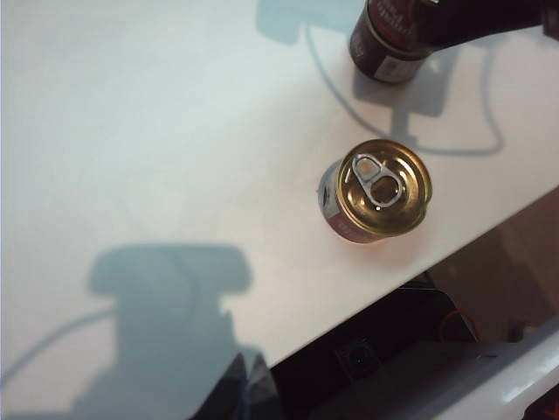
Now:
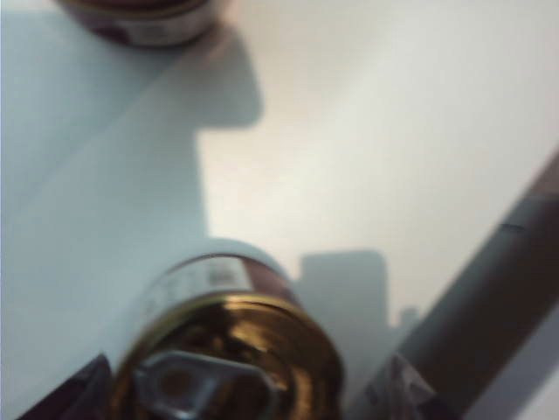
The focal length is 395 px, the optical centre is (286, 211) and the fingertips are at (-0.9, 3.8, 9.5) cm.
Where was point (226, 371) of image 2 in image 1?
[385, 172]
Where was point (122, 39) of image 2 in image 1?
[371, 74]
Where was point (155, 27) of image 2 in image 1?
[393, 64]
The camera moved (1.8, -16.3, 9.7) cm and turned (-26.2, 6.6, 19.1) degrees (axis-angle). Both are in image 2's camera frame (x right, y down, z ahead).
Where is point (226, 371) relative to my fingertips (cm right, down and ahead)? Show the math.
In image 1: (385, 172)
Lens distortion: small
With the camera's turn undone = (385, 172) rotated by (26.2, -6.6, -19.1) degrees = (297, -58)
Parallax in y = -58 - 371 = -429 px
Pixels from centre = -58 - 211 = -269 px
Depth = (focal length * move down - pixels from centre * move ahead) / parallax = (395 * (-16.3) - (-269) * 9.7) / (-429) = (-6438.5 - (-2609.3)) / (-429) = -3829.2 / (-429) = 8.9 cm
Right of the camera = (x - centre x) * depth / focal length = (226 - 286) * 8.9 / 395 = -1.4 cm
Down from the camera = (y - centre y) * depth / focal length = (371 - 211) * 8.9 / 395 = 3.6 cm
From the fingertips = (right, down, depth) - fingertips = (-1.4, 3.6, 8.9) - (-0.9, 3.8, 9.5) = (-0.5, -0.2, -0.6) cm
Between the fingers? yes
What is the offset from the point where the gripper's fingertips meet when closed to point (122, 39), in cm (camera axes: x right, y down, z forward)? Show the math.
In image 1: (371, 74)
Lens distortion: small
With the camera's turn undone = (371, 74) rotated by (26.2, -6.6, -19.1) degrees = (243, -204)
Parallax in y = -204 - 39 = -243 px
Pixels from centre = -204 - 211 = -415 px
Depth = (focal length * move down - pixels from centre * move ahead) / parallax = (395 * (-16.3) - (-415) * 9.7) / (-243) = (-6438.5 - (-4025.5)) / (-243) = -2413 / (-243) = 9.9 cm
Right of the camera = (x - centre x) * depth / focal length = (122 - 286) * 9.9 / 395 = -4.1 cm
Down from the camera = (y - centre y) * depth / focal length = (39 - 211) * 9.9 / 395 = -4.3 cm
From the fingertips = (right, down, depth) - fingertips = (-4.1, -4.3, 9.9) - (-0.9, 3.8, 9.5) = (-3.2, -8.1, 0.4) cm
Between the fingers? no
